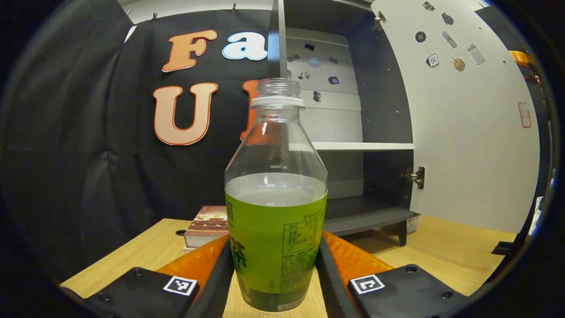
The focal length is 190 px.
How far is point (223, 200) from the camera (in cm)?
77.6
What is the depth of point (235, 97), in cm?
78.2
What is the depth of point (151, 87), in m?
0.734
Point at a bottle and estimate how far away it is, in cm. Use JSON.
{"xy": [275, 230], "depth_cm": 8.9}
